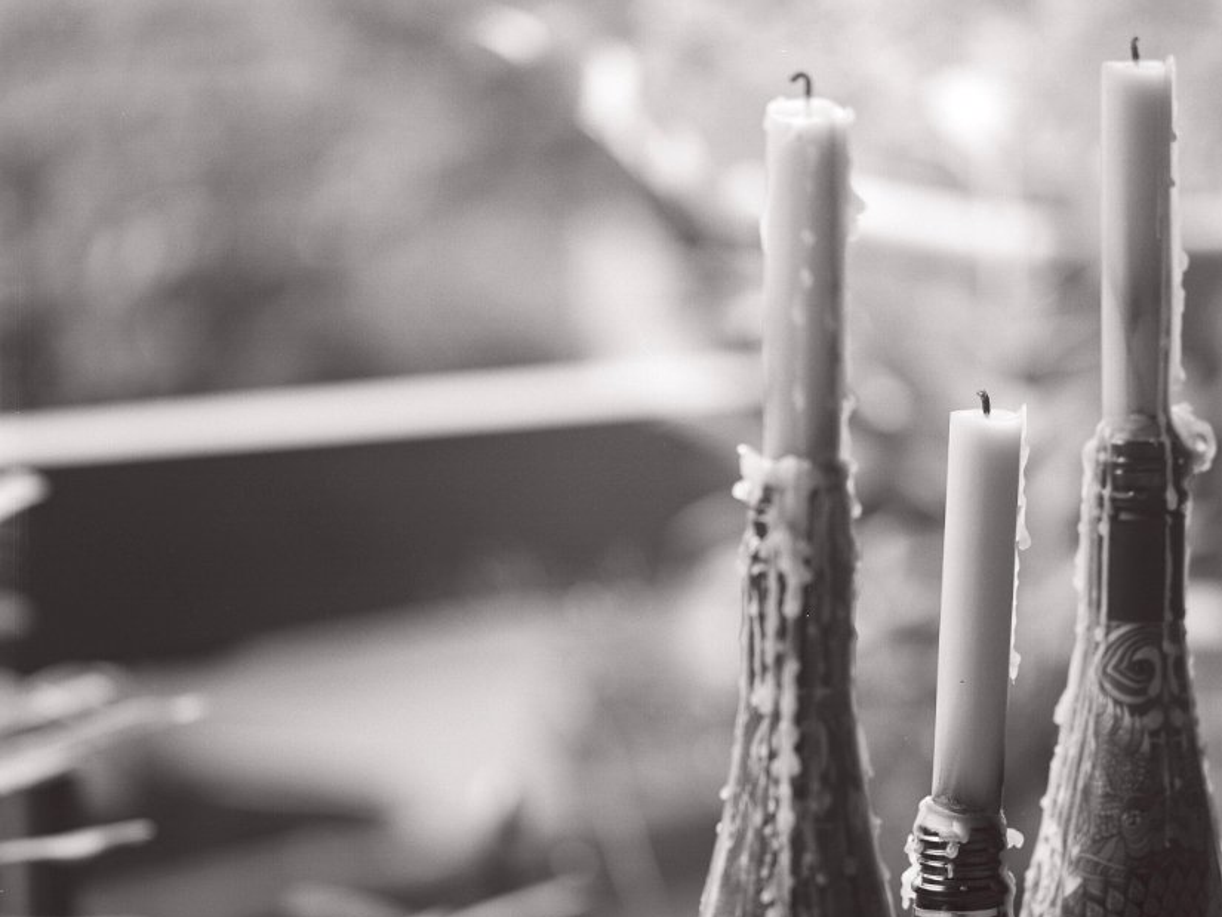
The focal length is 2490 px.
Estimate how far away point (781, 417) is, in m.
0.69
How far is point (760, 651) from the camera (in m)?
0.69
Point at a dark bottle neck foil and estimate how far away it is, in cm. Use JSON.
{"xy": [1139, 522], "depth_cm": 78.2}
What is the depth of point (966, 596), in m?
0.75
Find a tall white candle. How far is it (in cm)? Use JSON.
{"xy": [976, 606], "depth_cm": 74.6}
